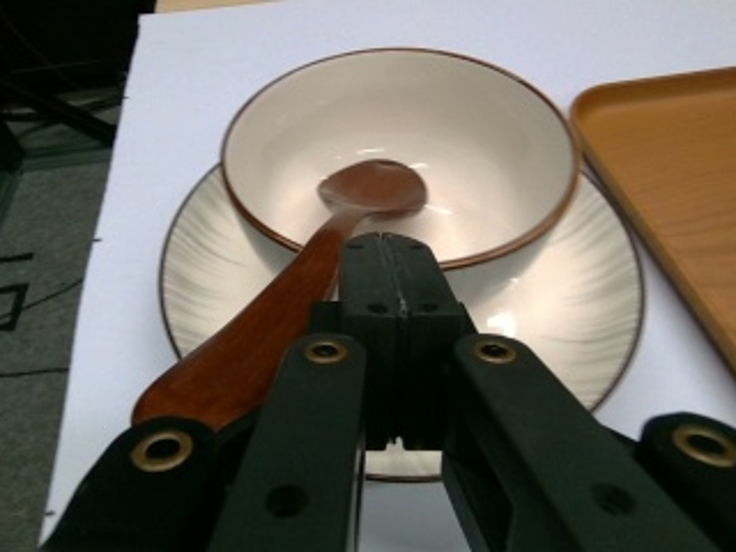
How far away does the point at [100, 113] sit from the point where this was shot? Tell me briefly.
Approximately 54.8 inches.
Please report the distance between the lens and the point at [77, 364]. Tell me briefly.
7.6 inches from the camera.
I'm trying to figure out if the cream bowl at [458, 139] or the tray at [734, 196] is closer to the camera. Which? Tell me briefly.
The cream bowl sits closer.
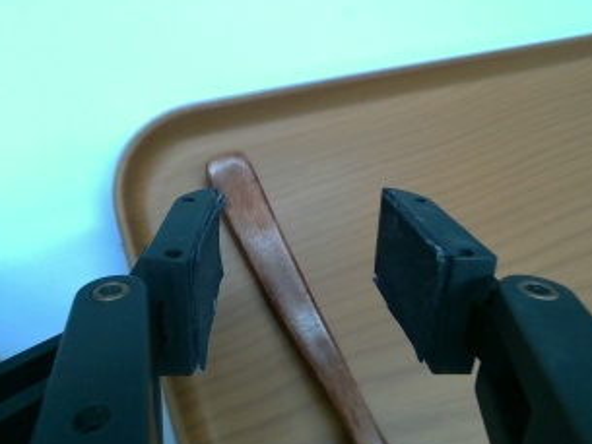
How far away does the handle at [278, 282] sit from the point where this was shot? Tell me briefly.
Approximately 5.4 inches.
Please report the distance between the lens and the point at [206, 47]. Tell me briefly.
6.8 inches from the camera.
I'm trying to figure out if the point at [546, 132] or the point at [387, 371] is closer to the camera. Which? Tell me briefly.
The point at [387, 371] sits closer.
